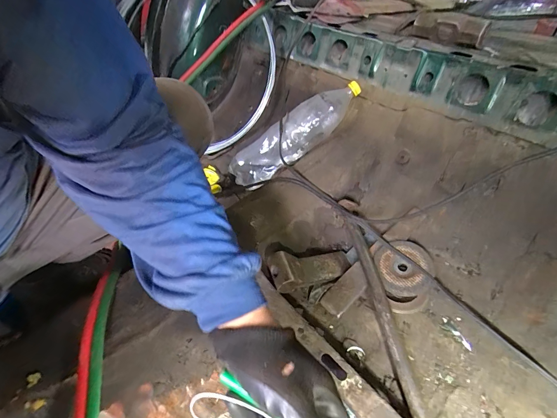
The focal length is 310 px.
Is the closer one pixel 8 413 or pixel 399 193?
pixel 8 413

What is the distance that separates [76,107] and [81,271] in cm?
45.1

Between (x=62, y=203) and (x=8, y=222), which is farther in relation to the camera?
(x=62, y=203)

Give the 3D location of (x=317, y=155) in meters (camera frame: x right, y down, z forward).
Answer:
(0.086, -0.117, 0.675)

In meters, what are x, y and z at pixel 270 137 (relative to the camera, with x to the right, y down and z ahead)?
(-0.018, -0.164, 0.710)

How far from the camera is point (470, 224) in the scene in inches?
20.99

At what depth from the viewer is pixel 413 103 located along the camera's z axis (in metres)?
0.609

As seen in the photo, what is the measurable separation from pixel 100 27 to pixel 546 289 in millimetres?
647

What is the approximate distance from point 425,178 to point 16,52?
59.9 centimetres

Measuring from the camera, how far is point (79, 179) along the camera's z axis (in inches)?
11.50

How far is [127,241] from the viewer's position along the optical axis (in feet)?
1.019

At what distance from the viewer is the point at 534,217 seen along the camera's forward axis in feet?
1.592

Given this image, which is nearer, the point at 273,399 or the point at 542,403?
the point at 273,399

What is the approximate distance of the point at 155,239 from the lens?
297mm

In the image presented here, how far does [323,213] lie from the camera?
603 millimetres

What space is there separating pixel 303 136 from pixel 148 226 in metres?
0.467

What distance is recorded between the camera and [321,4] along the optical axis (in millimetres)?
752

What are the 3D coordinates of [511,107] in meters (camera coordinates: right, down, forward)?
(0.370, -0.162, 0.490)

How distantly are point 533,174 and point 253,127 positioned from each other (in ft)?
2.227

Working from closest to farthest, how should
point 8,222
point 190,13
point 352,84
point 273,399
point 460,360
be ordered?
point 273,399, point 8,222, point 460,360, point 352,84, point 190,13

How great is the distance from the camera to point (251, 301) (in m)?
0.279

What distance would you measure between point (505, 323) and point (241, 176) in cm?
56.6

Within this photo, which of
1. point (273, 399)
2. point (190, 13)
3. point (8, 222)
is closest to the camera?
point (273, 399)
